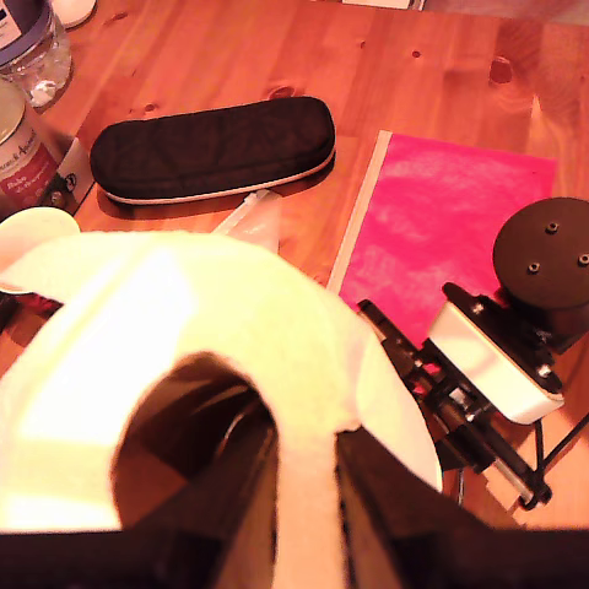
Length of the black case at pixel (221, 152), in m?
0.231 m

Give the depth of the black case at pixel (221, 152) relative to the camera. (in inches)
20.6 in

